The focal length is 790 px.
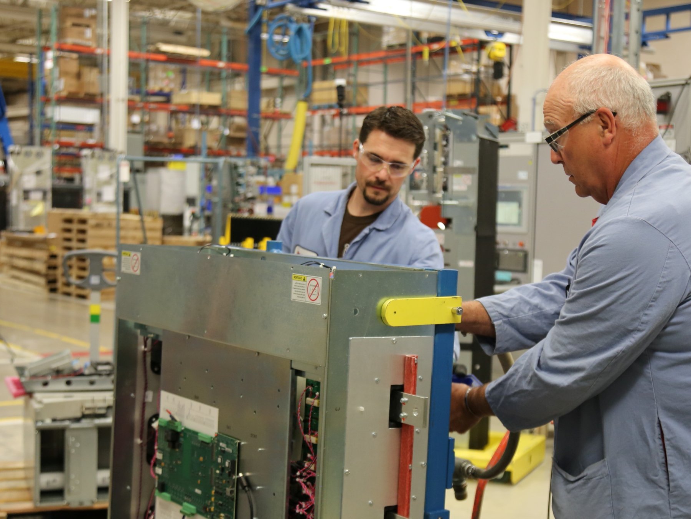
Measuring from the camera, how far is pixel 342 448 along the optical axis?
5.24 feet

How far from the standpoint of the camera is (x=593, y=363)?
5.15 ft

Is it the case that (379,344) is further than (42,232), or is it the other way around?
(42,232)

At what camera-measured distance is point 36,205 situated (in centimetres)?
1266

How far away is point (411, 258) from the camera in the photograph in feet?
8.32

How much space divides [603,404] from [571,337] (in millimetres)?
180

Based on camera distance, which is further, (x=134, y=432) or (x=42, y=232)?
(x=42, y=232)

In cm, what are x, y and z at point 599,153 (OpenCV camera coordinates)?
(54, -22, 169)

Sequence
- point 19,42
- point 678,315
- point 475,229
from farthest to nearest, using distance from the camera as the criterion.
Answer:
point 19,42 > point 475,229 > point 678,315

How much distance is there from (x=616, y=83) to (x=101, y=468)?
3.08 m

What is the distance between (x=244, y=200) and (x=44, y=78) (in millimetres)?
7322

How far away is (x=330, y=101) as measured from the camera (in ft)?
45.9

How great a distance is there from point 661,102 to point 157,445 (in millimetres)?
4616

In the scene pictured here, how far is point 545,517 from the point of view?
3.95m

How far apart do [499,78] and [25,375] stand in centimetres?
786

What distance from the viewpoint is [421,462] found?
1.69 m

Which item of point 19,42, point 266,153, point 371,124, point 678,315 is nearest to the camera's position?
point 678,315

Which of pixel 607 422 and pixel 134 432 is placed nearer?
pixel 607 422

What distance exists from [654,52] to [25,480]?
11.2 m

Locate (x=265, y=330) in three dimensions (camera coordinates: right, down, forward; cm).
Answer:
(-17, 15, 173)

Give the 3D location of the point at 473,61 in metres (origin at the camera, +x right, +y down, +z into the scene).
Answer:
(2.10, -3.26, 13.07)

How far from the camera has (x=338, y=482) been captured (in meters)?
1.60

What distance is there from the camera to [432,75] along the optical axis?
1516 cm
